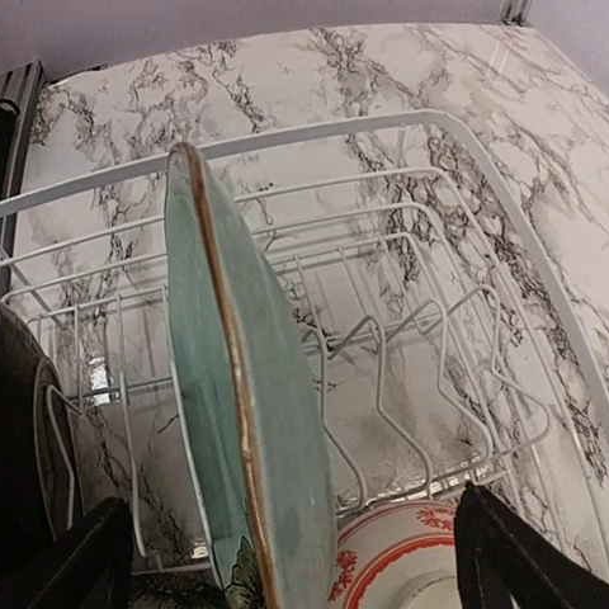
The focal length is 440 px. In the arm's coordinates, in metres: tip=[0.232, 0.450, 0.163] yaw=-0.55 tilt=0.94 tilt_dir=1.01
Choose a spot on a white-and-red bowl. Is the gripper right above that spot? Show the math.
White-and-red bowl: at (399, 560)
Going straight down, the gripper lands at: (291, 523)
Gap right in the picture: about 0.047 m
Gap up in the picture: about -0.022 m
Picture right, in the arm's axes = (cos(yaw), sin(yaw)) = (cos(-0.55), sin(-0.55)) = (0.853, -0.523)
Picture up, in the arm's axes = (-sin(yaw), cos(yaw)) = (0.523, 0.853)
Move = gap right * picture right + gap up * picture up = 0.047 * (0.853, -0.523) + (-0.022) * (0.523, 0.853) = (0.029, -0.043) m
New position = tip + move = (0.232, 0.450) + (0.029, -0.043) = (0.261, 0.407) m
Distance to move = sqrt(0.029^2 + (-0.043)^2) = 0.052 m
Lined up (within 0.02 m)? 0.052 >= 0.02, so no
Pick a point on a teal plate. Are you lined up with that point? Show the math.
Teal plate: at (259, 419)
Going straight down, the gripper lands at: (291, 523)
Gap right in the picture: about -0.006 m
Gap up in the picture: about 0.015 m
Picture right, in the arm's axes = (cos(yaw), sin(yaw)) = (cos(-0.55), sin(-0.55)) = (0.853, -0.523)
Picture up, in the arm's axes = (-sin(yaw), cos(yaw)) = (0.523, 0.853)
Move = gap right * picture right + gap up * picture up = -0.006 * (0.853, -0.523) + 0.015 * (0.523, 0.853) = (0.003, 0.016) m
New position = tip + move = (0.232, 0.450) + (0.003, 0.016) = (0.235, 0.466) m
Distance to move = sqrt(0.003^2 + 0.016^2) = 0.016 m
Lined up (within 0.02 m)? 0.016 < 0.02, so yes
